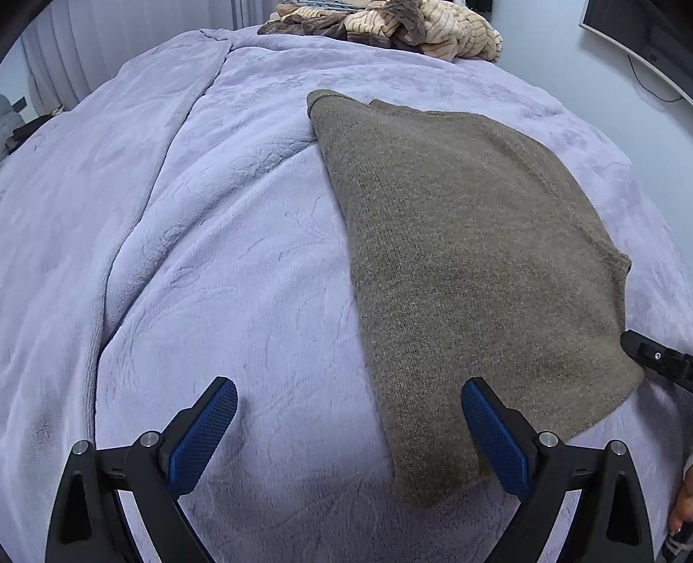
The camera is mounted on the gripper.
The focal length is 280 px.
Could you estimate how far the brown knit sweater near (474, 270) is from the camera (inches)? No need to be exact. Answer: 5
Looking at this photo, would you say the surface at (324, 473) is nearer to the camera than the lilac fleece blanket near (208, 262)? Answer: Yep.
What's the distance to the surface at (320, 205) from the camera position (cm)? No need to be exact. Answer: 20
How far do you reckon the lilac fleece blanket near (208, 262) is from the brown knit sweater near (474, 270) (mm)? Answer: 155
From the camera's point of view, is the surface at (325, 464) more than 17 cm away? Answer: Nope.
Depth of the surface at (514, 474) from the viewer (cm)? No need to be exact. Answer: 6
